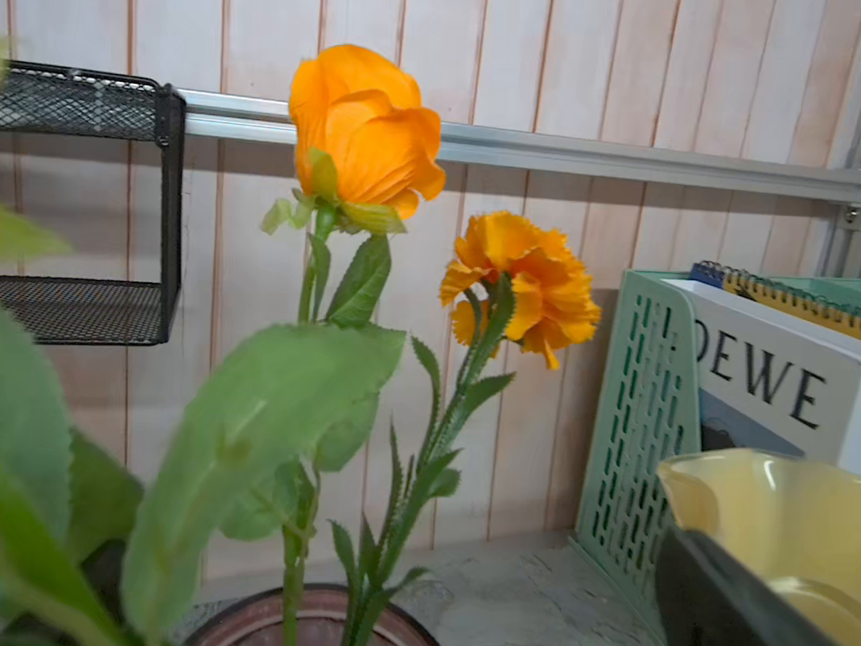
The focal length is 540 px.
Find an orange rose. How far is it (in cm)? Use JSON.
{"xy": [360, 116], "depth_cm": 20.3}
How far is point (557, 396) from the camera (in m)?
0.568
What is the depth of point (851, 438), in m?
0.322
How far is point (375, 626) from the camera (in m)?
0.188
